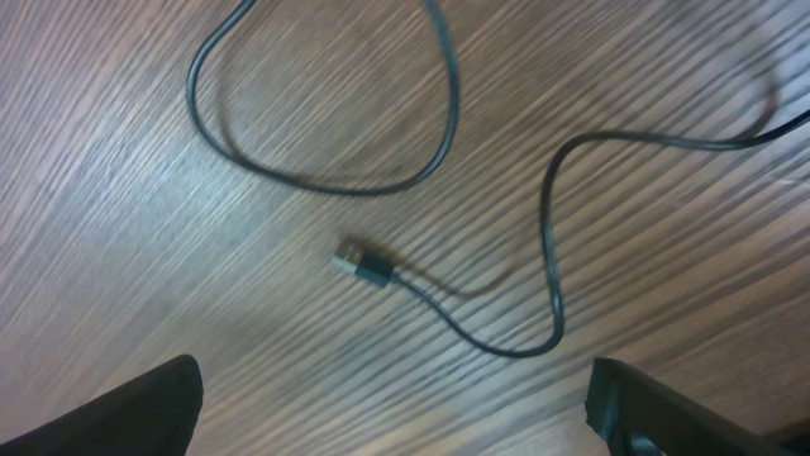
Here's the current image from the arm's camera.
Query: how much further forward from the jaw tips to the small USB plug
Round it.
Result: 0.10 m
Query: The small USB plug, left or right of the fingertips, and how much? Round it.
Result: 0.02 m left
